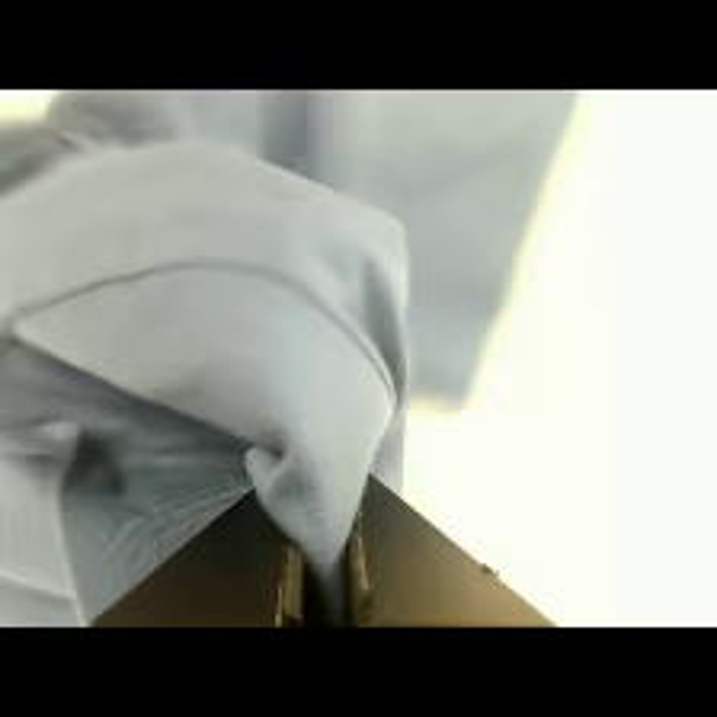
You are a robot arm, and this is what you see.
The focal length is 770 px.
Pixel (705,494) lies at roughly 16.4 inches from the camera.
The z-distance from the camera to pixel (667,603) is 15.9 inches.
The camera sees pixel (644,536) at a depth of 15.9 inches.
